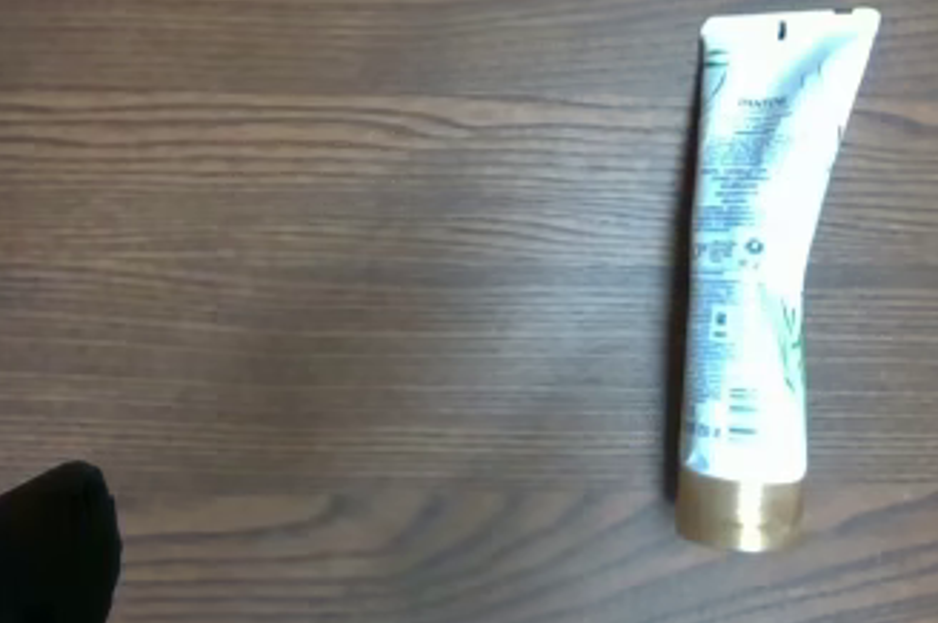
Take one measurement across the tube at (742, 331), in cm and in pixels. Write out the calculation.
Real size ≈ 21.0 cm
Edges: (708, 545), (793, 12)
Size in the image = √((793 − 708)² + (545 − 12)²) = 540 px
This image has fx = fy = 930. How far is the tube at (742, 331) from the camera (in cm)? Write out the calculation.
Depth = focal length × real size / size in the image = 930 × 21.0 / 540 = 36.2 cm
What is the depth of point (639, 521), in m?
0.379
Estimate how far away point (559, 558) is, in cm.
37.4
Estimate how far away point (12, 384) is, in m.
0.364
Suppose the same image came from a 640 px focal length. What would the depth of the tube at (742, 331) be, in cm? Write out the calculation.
Depth = focal length × real size / size in the image = 640 × 21.0 / 540 = 24.9 cm
